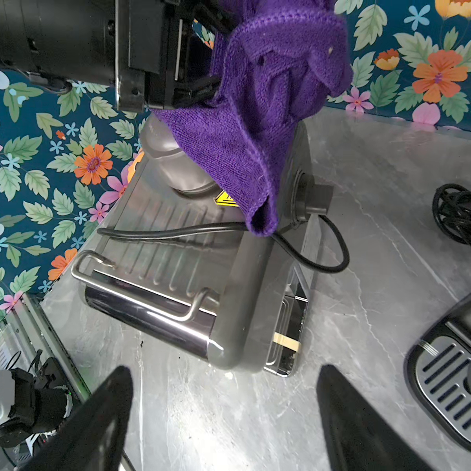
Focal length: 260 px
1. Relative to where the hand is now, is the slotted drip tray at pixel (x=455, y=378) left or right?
right
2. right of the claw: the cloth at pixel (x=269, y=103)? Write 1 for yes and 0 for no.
1
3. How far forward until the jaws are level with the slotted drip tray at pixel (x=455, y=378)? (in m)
0.137
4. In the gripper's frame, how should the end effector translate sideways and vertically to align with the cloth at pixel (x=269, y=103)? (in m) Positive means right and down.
(0.031, -0.080)
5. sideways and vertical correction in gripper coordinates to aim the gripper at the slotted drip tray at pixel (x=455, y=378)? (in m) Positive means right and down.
(0.268, 0.188)
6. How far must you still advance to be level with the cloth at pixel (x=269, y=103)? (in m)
0.121
